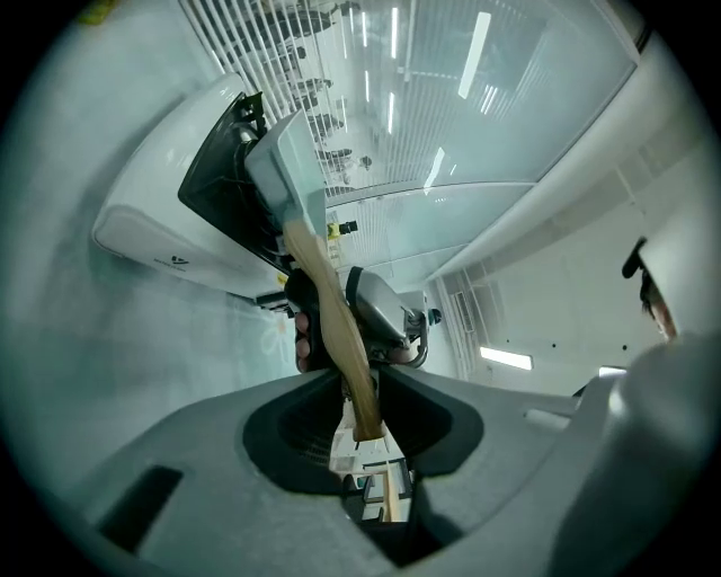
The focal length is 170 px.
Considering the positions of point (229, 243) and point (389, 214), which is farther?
point (389, 214)

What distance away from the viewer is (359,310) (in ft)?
0.34

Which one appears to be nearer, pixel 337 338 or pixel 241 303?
pixel 337 338

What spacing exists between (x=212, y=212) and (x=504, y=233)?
2369 millimetres

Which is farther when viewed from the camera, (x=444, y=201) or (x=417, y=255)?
(x=417, y=255)

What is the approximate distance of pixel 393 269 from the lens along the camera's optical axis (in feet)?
7.69

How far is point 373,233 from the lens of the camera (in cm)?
116.9

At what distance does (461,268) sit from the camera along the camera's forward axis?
10.166 ft

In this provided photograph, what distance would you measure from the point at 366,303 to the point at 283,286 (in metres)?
0.14

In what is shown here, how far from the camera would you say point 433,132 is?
1.573 feet

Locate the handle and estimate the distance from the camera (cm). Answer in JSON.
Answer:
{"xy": [327, 305], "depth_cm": 10.0}

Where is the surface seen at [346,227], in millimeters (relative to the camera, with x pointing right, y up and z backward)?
(-51, 180, -505)

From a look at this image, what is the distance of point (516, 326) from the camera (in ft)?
7.30

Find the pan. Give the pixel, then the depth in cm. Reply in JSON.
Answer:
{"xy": [283, 170], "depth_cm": 10.5}

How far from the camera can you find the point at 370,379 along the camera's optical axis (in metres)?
0.09

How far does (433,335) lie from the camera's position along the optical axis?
363.6cm

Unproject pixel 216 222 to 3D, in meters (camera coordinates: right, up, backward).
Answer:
(-0.109, 0.047, -0.100)

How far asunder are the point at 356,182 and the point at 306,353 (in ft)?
2.43

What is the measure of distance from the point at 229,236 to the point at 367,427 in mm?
176
